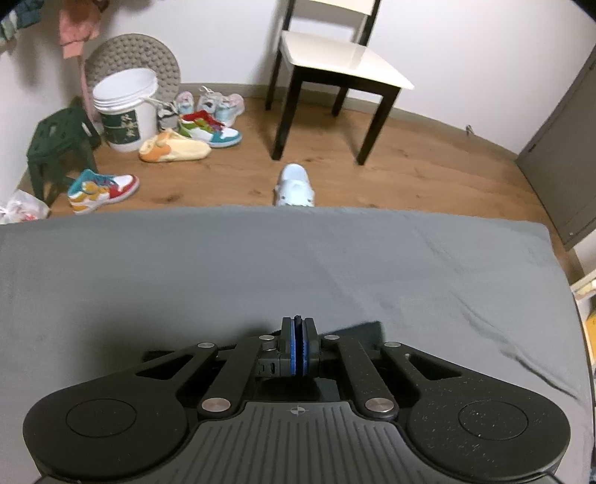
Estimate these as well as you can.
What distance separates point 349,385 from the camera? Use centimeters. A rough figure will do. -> approx. 7 centimeters
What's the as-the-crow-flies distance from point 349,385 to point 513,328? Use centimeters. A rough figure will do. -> approx. 32 centimeters
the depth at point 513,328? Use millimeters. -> approx. 262 millimeters
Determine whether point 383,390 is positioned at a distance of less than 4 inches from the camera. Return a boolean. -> true
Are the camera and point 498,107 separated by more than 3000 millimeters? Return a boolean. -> false
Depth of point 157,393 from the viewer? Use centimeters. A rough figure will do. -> approx. 6 centimeters
